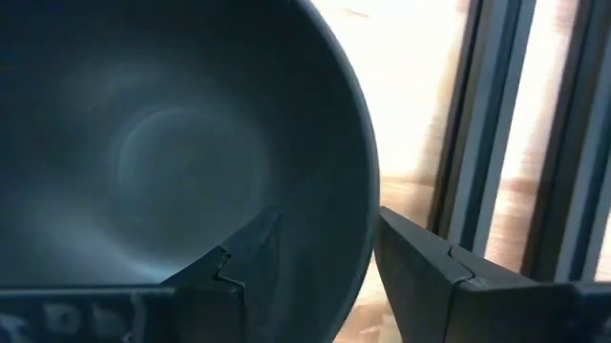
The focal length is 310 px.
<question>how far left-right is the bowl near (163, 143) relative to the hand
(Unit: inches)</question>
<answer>Probably 3.1 inches to the left.</answer>
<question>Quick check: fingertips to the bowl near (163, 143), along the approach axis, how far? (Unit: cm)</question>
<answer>5.1 centimeters forward.</answer>
